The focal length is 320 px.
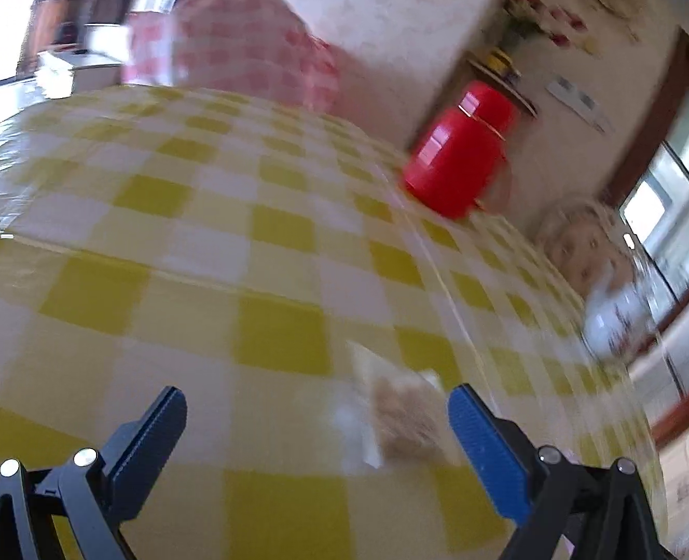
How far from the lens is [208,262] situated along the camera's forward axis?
0.194 m

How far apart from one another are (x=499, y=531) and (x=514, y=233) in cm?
75.6

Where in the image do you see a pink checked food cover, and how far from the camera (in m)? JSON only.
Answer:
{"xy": [242, 46], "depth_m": 0.758}

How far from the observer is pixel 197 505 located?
0.302ft

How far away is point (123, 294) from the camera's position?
14.4 cm

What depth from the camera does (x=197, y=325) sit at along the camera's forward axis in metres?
0.156

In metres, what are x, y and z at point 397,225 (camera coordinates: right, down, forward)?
(0.064, -0.066, 0.381)

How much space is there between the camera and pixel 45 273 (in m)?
0.122

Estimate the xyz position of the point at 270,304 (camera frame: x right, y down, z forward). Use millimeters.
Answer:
(-45, 15, 193)

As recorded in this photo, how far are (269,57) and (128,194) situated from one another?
0.895 meters

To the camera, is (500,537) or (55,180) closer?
(500,537)

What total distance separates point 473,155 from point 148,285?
482 mm

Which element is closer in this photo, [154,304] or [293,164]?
[154,304]

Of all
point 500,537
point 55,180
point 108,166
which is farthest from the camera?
point 108,166

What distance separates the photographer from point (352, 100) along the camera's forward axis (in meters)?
1.094

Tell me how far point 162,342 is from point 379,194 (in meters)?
0.364

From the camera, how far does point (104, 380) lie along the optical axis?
0.108m

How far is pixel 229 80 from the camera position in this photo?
2.553 feet
